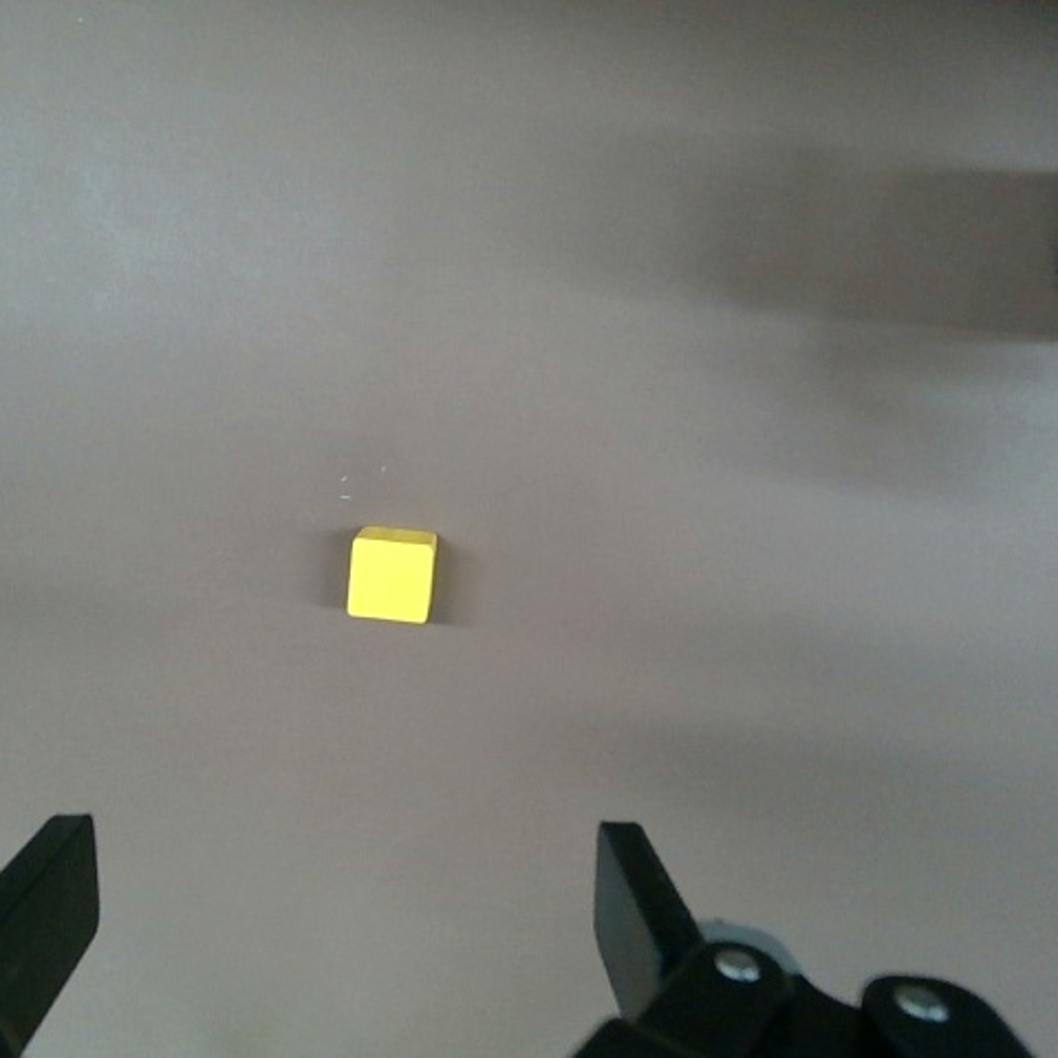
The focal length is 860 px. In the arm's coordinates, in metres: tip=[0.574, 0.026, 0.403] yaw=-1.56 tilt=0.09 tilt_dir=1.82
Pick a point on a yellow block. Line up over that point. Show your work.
Yellow block: pixel (393, 560)
Spot straight below the gripper: (440, 546)
Offset right in the picture ~ -0.028 m
Offset up in the picture ~ -0.007 m
Picture right, in the arm's axes = (cos(yaw), sin(yaw)) = (cos(-1.56), sin(-1.56)) = (0.011, -1.000)
Picture up, in the arm's axes = (-sin(yaw), cos(yaw)) = (1.000, 0.011)
Move = offset right * picture right + offset up * picture up = -0.028 * (0.011, -1.000) + (-0.007) * (1.000, 0.011) = (-0.007, 0.028) m
Target = tip + move = (0.574, 0.026) + (-0.007, 0.028) = (0.567, 0.054) m
Distance to move = sqrt((-0.007)**2 + 0.028**2) = 0.029 m
Lined up already (within 0.02 m)? 0.029 >= 0.02, so no
